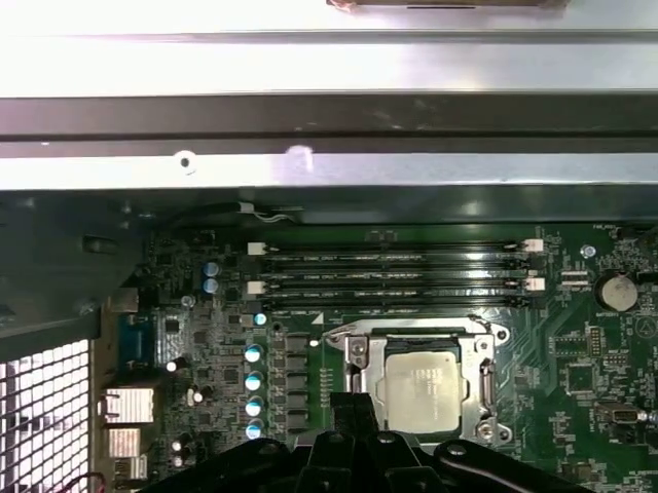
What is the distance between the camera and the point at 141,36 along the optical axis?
25.6 centimetres

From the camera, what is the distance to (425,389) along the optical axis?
21.9 centimetres

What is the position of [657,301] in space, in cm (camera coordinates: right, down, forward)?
(19.0, 2.9, 23.2)

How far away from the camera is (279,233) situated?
23.0 cm

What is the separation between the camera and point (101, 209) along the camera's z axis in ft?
0.481

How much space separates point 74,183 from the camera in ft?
0.269

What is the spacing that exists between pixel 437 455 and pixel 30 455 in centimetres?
14.8

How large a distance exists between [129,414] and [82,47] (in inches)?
8.83

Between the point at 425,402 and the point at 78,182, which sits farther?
the point at 425,402

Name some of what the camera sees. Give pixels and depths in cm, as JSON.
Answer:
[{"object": "cpu", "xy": [421, 388], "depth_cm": 21.9}]

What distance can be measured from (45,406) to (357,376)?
142 millimetres

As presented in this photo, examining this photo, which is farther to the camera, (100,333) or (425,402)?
(425,402)

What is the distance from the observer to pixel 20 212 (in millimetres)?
109

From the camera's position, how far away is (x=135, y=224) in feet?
0.571

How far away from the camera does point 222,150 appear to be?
0.082 metres

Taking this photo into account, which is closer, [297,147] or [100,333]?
[297,147]

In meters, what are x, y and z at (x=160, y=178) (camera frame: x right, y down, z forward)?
(-0.033, -0.015, 0.082)

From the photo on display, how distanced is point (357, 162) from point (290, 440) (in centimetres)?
18.5
